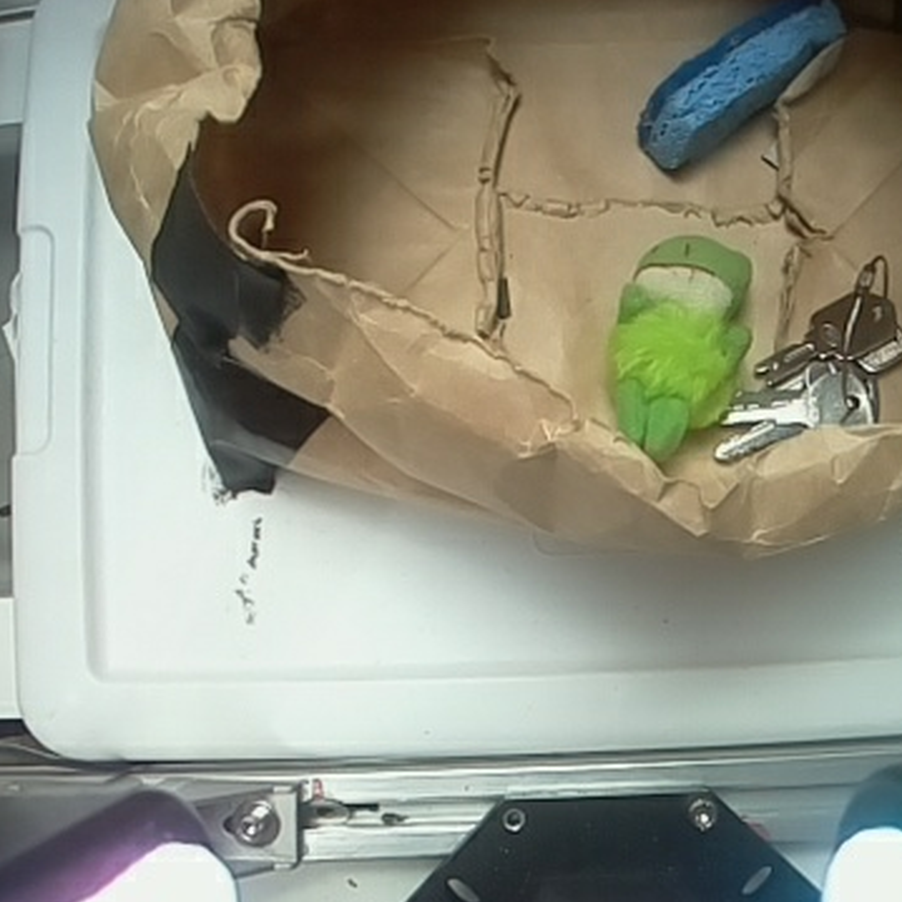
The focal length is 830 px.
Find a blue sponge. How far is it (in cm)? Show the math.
Pixel: (739, 76)
Endpoints: (644, 149), (834, 0)
Size in the image = √((834 - 644)² + (149 - 0)²) = 241 px
Real size ≈ 7.8 cm
Depth = focal length × real size / size in the image = 830 × 7.8 / 241 = 26.9 cm
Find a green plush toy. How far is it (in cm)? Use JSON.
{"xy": [672, 353], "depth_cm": 25.7}
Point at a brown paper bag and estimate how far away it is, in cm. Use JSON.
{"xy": [488, 453], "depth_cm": 16.9}
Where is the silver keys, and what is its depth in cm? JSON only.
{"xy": [820, 370], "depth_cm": 28.1}
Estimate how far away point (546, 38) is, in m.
0.290
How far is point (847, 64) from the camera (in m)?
0.283
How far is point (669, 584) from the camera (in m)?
0.280
